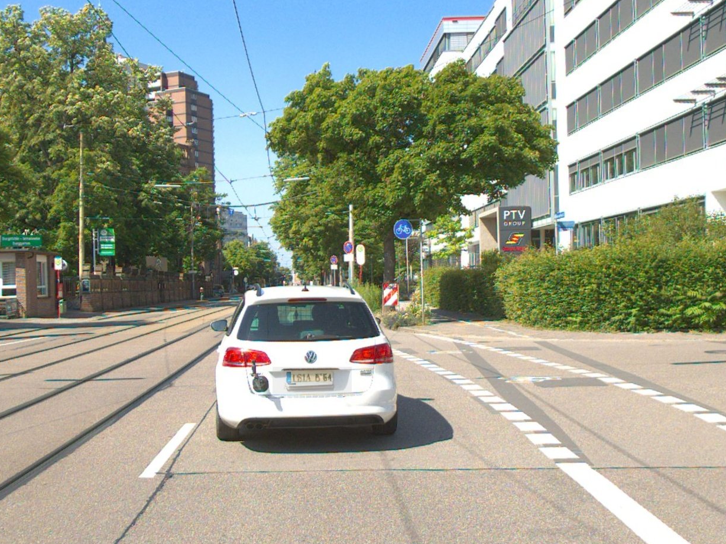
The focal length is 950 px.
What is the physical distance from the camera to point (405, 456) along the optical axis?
8388mm

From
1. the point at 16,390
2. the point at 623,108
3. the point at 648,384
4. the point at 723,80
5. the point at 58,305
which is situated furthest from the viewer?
the point at 58,305

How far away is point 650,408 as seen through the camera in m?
10.9

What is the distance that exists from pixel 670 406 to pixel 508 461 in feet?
12.3

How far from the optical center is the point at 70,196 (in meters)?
63.7

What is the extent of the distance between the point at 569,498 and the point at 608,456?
5.38 feet

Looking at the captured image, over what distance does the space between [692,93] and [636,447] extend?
30.4 metres

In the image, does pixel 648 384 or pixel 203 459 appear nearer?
pixel 203 459

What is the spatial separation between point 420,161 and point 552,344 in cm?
1173

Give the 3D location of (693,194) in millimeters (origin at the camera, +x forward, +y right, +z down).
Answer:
(36601, 12353, -2767)

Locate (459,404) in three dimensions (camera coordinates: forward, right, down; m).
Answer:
(11.51, 1.16, 1.51)

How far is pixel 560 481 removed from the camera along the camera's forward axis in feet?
24.3

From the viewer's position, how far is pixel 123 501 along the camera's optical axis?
22.3ft

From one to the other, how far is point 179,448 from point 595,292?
16863mm

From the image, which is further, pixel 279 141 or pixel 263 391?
pixel 279 141

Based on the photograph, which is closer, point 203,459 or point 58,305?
point 203,459

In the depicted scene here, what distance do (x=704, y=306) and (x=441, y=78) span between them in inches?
560

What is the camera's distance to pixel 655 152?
40.2m

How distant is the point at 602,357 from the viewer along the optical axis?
673 inches

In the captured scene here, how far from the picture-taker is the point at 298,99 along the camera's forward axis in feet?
118

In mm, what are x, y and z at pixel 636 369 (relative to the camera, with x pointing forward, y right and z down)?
(14956, 4204, 1434)

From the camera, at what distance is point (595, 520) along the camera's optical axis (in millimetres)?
6261

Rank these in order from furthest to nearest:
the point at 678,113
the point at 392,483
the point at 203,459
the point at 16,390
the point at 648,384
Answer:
1. the point at 678,113
2. the point at 16,390
3. the point at 648,384
4. the point at 203,459
5. the point at 392,483
